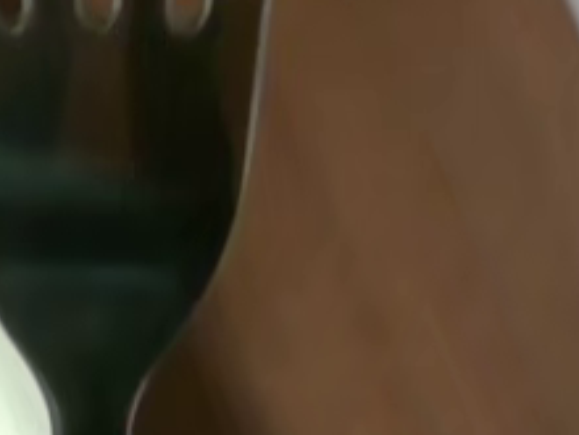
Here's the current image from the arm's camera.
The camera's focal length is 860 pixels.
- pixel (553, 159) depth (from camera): 30.0 cm
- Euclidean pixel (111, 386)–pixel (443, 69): 22.1 cm
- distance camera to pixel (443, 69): 28.5 cm
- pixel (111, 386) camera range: 8.3 cm
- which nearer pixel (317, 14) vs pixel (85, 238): Pixel (85, 238)
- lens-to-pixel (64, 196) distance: 7.9 cm
